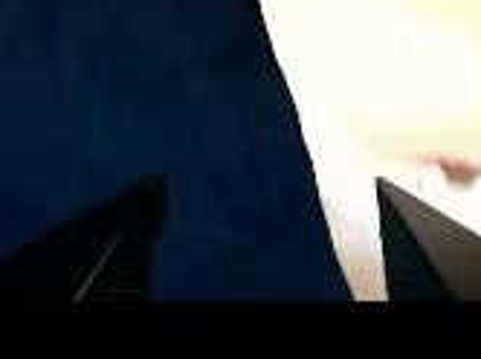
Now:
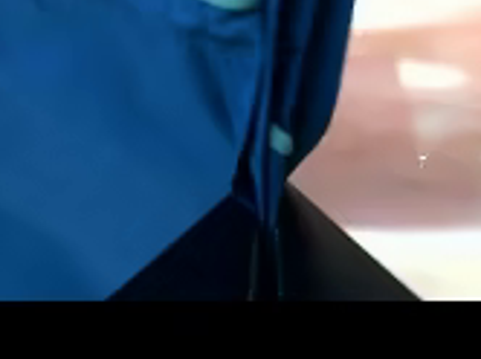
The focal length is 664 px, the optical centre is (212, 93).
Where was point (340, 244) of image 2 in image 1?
on the gripper
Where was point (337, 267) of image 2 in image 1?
on the gripper
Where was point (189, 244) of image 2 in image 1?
on the gripper
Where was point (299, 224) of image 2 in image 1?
on the gripper
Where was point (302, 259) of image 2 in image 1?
on the gripper
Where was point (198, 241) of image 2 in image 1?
on the gripper
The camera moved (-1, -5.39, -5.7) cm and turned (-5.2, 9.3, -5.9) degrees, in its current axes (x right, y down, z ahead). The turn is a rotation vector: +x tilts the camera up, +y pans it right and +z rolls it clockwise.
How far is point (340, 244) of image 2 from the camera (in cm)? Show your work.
In image 1: it moves with the camera, so can't triangulate
Depth ≈ 12.3 cm
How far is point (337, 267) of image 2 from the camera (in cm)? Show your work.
In image 1: it moves with the camera, so can't triangulate
Depth ≈ 11.4 cm
